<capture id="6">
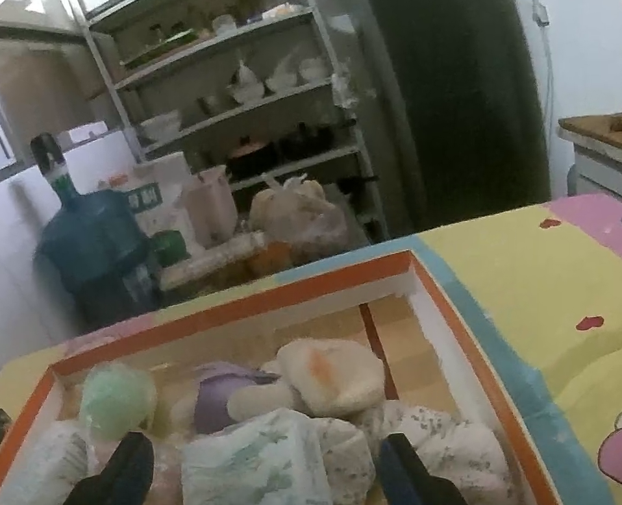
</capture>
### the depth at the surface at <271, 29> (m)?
Estimated at 1.707 metres.

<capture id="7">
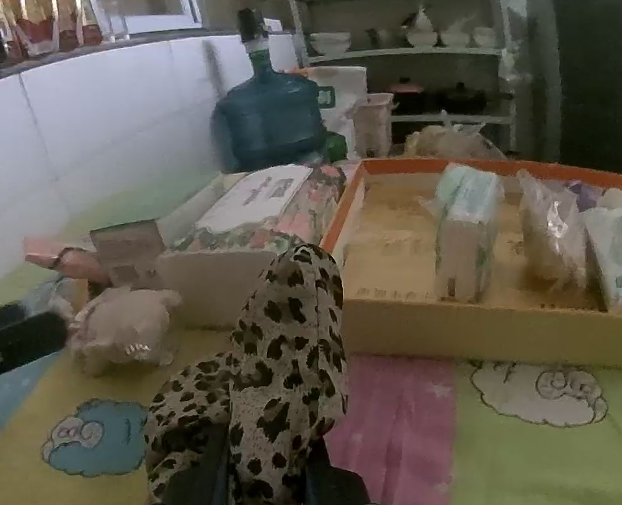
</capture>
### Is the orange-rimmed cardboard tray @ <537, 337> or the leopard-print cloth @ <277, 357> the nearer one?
The leopard-print cloth is closer to the camera.

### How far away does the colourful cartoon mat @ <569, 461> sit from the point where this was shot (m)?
I'd say 0.121 metres.

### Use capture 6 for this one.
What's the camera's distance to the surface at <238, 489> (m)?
Approximately 0.111 metres.

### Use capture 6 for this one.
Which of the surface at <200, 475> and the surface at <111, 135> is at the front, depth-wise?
Should be the surface at <200, 475>.

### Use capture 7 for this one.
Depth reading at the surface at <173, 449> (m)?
I'd estimate 0.106 metres.

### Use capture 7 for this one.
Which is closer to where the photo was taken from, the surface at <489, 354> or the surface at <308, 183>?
Pretty sure it's the surface at <489, 354>.

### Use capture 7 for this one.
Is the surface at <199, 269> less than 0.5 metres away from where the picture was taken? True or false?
true

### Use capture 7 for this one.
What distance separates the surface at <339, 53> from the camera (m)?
Its depth is about 1.806 metres.

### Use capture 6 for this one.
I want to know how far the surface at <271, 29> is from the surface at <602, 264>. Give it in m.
They're about 1.865 metres apart.

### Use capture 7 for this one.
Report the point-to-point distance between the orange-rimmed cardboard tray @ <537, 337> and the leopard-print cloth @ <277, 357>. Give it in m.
They're about 0.127 metres apart.

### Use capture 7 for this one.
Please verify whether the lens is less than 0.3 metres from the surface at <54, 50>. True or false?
false

